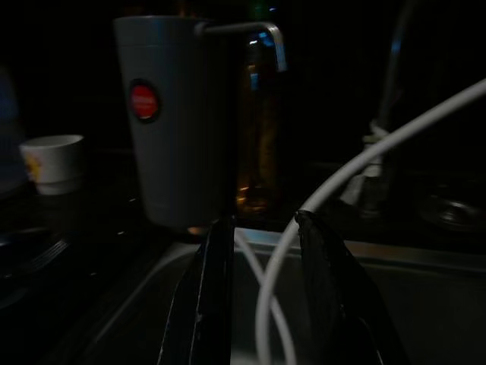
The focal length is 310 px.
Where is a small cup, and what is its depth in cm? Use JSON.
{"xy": [53, 157], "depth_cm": 46.1}
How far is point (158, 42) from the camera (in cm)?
31.9
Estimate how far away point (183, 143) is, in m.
0.353
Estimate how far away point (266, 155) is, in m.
0.398
